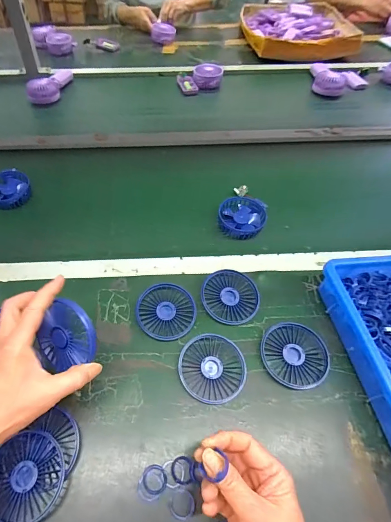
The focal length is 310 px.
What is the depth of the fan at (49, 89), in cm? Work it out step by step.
Edges: (26, 93), (73, 76)
True span ≈ 15.1 cm
Span in the image = √((73 − 26)² + (93 − 76)²) = 50 px
Depth = focal length × true span / span in the image = 310 × 15.1 / 50 = 93.6 cm
